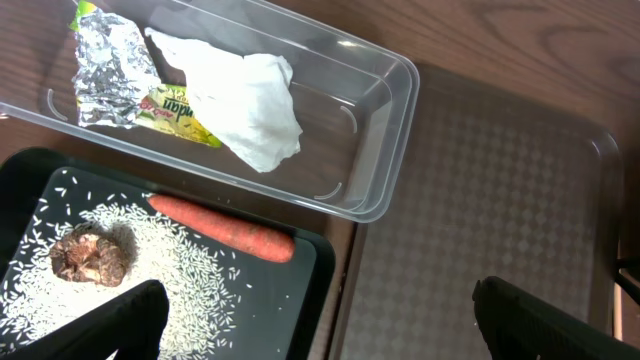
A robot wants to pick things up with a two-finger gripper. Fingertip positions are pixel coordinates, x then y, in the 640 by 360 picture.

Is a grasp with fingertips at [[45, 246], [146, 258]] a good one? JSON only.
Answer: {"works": true}

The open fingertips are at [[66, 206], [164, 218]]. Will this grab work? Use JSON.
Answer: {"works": false, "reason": "misses"}

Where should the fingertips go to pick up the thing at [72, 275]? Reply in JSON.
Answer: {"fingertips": [[87, 292], [106, 219]]}

